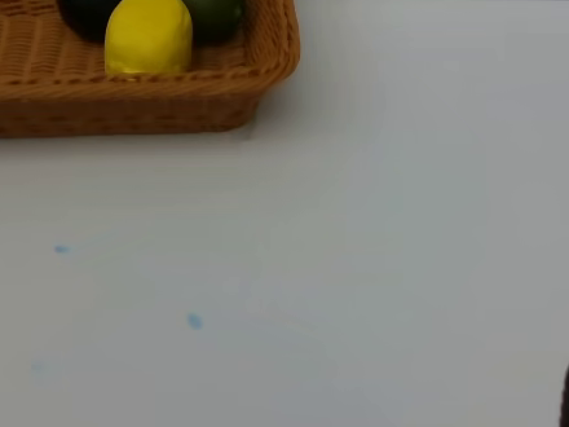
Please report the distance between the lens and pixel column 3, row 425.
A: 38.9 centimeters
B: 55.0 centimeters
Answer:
A
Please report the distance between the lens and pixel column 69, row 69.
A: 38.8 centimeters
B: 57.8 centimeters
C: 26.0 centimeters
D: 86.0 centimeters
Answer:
B
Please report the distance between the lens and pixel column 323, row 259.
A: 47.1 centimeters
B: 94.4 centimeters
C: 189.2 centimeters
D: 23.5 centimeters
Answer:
A
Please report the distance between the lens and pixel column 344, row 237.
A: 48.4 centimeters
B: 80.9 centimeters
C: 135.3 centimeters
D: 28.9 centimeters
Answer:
A
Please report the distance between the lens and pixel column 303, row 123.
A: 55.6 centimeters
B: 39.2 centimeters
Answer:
A
